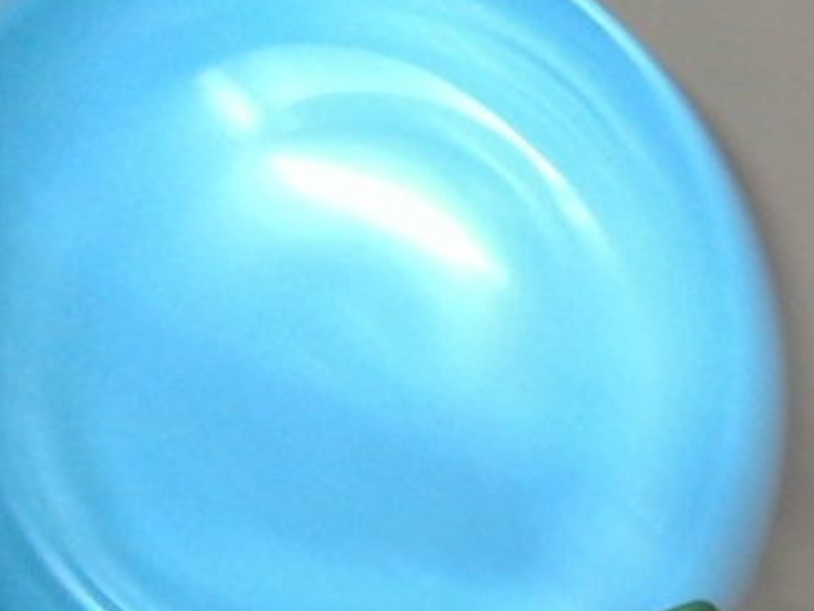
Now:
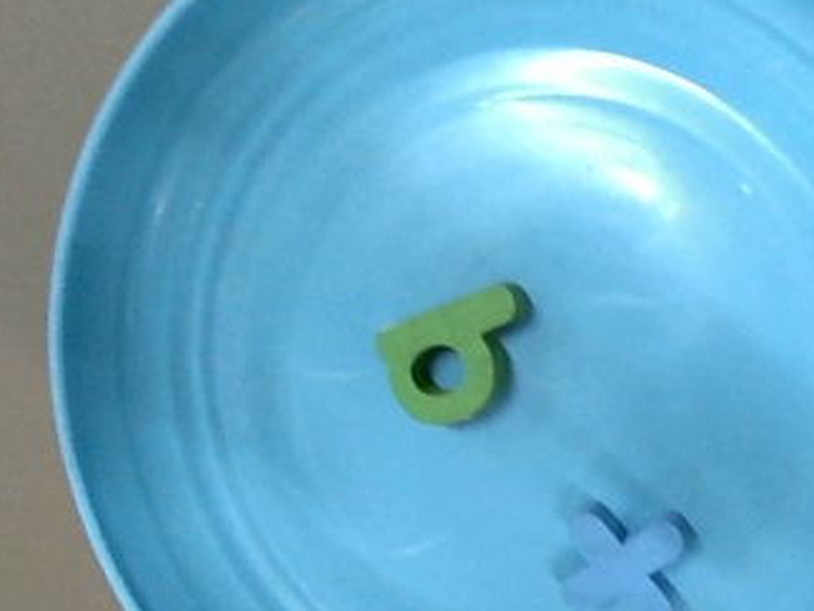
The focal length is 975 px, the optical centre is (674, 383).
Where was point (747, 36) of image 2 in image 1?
[432, 26]
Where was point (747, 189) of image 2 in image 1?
[472, 159]
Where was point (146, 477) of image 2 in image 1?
out of view
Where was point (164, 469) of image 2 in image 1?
out of view
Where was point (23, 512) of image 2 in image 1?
out of view
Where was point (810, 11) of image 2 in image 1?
out of view
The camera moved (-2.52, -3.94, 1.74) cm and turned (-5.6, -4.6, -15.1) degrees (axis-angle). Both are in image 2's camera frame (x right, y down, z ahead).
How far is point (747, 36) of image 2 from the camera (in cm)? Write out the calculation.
Match in image 1: (432, 26)
Lens distortion: small
Corrected for the turn = (432, 26) rotated by (5.6, 4.6, 15.1) degrees = (620, -123)
Shift in y = -123 − 36 = -159 px
Pixels from centre = -123 − 383 = -506 px
Depth = (focal length × move down − pixels from centre × move ahead) ÷ shift = (975 × (-3.94) − (-506) × 1.74) ÷ (-159) = (-3841.5 − (-880.44)) ÷ (-159) = -2961.06 ÷ (-159) = 18.6 cm
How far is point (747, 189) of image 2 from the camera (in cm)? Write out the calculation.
Match in image 1: (472, 159)
Lens distortion: small
Corrected for the turn = (472, 159) rotated by (5.6, 4.6, 15.1) degrees = (626, 24)
Shift in y = 24 − 189 = -165 px
Pixels from centre = 24 − 383 = -359 px
Depth = (focal length × move down − pixels from centre × move ahead) ÷ shift = (975 × (-3.94) − (-359) × 1.74) ÷ (-165) = (-3841.5 − (-624.66)) ÷ (-165) = -3216.84 ÷ (-165) = 19.5 cm
